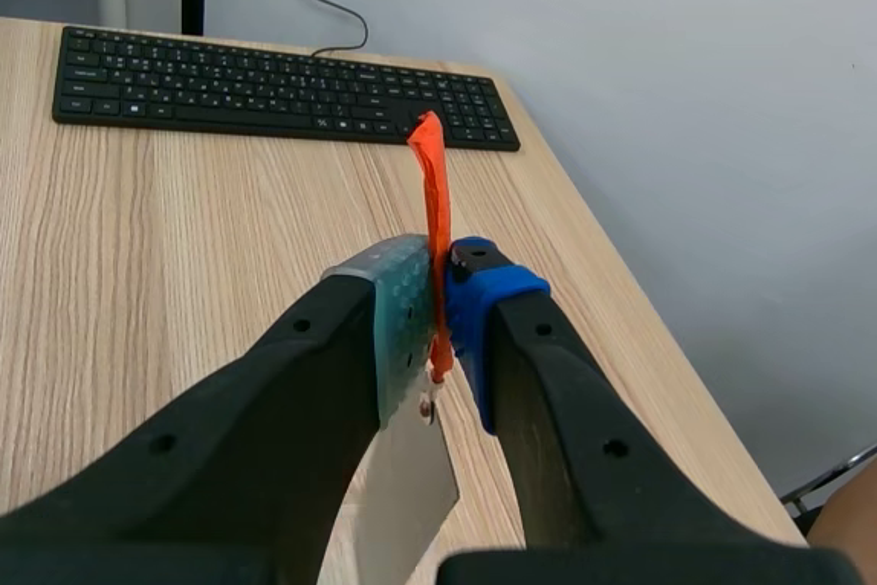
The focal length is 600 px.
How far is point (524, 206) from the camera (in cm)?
58.8
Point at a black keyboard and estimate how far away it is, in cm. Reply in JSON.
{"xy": [119, 80], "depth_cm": 49.3}
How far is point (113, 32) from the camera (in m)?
0.524
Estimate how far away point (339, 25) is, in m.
0.784
